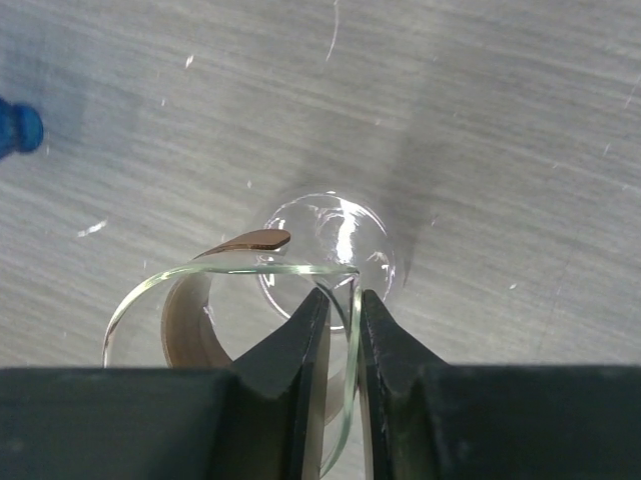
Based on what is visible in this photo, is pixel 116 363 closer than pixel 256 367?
No

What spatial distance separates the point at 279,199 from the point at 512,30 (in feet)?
0.478

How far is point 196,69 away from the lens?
0.247 metres

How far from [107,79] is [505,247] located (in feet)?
0.805

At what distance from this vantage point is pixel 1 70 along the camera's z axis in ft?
0.922

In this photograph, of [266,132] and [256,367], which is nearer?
[256,367]

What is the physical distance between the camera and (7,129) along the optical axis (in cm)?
25.0

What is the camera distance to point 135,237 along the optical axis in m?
0.277

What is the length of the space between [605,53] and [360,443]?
24.7 centimetres

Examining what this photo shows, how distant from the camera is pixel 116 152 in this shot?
0.885ft

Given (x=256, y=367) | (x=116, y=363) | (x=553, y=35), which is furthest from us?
(x=116, y=363)

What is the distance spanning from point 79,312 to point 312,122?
0.666 feet

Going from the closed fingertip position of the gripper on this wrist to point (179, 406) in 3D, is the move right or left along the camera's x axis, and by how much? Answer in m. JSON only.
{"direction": "left", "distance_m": 0.018}

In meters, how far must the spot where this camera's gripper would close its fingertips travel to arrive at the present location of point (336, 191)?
0.100

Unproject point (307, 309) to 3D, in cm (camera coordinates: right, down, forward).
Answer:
(-0.3, 1.9, 11.9)

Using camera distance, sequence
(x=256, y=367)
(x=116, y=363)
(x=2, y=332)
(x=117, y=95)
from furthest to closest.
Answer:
(x=2, y=332) → (x=116, y=363) → (x=117, y=95) → (x=256, y=367)

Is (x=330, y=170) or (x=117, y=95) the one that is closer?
(x=330, y=170)

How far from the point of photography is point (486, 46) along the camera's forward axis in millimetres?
205

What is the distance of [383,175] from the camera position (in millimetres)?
229

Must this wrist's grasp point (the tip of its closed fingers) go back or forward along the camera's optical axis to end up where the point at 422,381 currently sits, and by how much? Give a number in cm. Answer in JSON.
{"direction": "back", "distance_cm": 11.1}

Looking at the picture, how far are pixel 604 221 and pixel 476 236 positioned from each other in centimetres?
6.2

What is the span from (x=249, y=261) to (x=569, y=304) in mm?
170

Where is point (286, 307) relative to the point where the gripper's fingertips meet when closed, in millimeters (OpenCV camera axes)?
(-27, 20, 111)

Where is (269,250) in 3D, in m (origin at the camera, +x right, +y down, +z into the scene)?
(-0.017, 0.004, 0.151)

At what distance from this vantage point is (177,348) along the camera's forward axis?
0.515 feet

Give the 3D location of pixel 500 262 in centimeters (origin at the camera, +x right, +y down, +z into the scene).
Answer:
(9.4, 1.2, 22.1)

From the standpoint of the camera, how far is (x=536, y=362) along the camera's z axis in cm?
22.4
